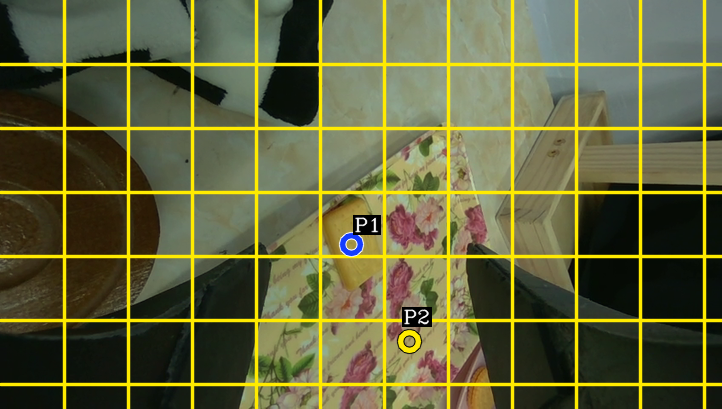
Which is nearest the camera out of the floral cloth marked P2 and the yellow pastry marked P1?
yellow pastry
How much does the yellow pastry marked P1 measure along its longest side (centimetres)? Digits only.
5.6
